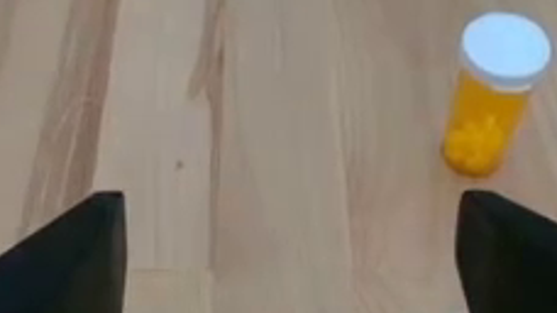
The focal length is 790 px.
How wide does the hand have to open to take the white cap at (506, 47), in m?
The true width of the white cap at (506, 47) is 0.027m.
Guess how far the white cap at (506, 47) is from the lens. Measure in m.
Judging by eye, the white cap at (506, 47) is 0.240m from the camera.
